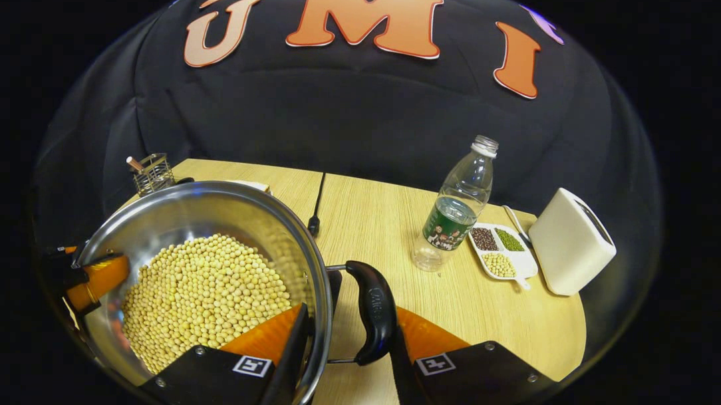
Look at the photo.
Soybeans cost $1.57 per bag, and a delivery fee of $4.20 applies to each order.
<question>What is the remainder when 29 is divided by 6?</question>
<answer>Five</answer>
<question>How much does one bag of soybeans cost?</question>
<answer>One bag of soybeans costs $1.57.</answer>
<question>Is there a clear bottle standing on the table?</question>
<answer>Yes, a clear bottle is standing on the table.</answer>
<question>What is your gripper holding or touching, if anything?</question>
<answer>The black handle of a metal pot</answer>
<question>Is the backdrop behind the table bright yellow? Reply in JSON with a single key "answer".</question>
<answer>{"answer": "no"}</answer>
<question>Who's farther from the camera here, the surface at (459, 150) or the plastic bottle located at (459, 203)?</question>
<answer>surface at (459, 150)</answer>
